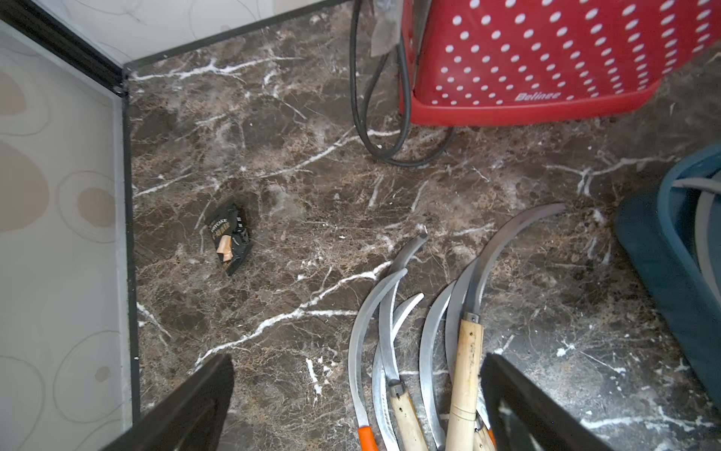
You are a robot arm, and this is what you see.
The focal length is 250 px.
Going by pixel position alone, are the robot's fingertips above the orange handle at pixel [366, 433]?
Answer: Yes
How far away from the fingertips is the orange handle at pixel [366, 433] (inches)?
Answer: 9.5 inches
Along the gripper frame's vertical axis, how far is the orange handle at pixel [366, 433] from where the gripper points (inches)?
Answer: Down: 8.9 inches
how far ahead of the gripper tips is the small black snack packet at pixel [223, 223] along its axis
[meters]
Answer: 0.221 meters
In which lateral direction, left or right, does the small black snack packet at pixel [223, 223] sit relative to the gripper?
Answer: Left
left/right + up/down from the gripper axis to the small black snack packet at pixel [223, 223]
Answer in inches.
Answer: Left: 6.6 inches / down: 2.1 inches
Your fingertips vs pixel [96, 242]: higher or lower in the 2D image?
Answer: Lower
